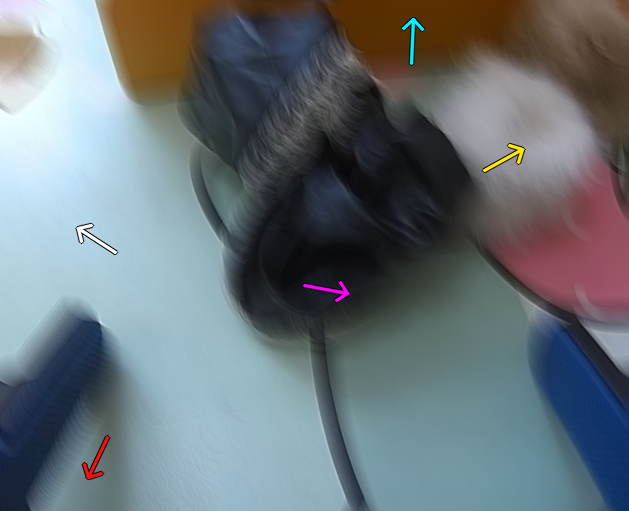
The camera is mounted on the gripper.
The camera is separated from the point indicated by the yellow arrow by 4.7 inches.
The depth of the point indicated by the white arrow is 5.4 inches.
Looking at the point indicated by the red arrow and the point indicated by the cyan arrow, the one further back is the point indicated by the cyan arrow.
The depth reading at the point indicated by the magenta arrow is 4.2 inches.
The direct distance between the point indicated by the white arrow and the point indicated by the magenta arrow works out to 3.3 inches.
